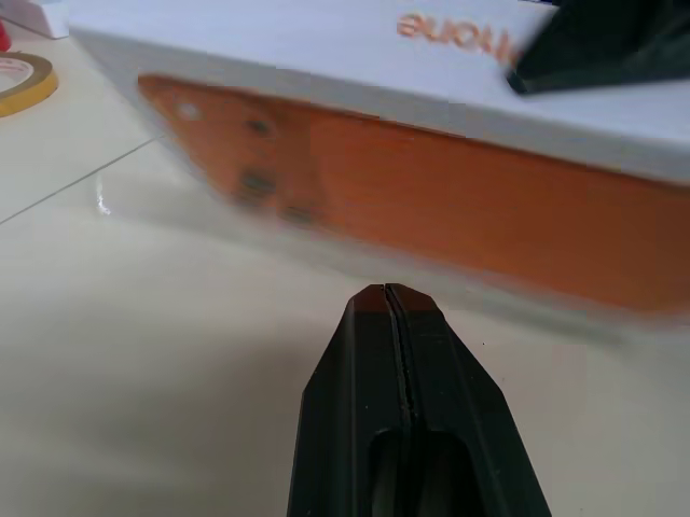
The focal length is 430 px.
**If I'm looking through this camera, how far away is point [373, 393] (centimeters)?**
6.1cm from the camera.

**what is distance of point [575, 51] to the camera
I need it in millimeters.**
That's 80mm.

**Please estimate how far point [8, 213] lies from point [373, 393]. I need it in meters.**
Around 0.238m, point to point.

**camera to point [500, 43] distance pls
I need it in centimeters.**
The camera is 8.7cm from point [500, 43].

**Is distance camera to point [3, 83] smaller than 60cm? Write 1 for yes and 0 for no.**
1

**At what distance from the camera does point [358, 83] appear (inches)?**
Close to 3.6in.

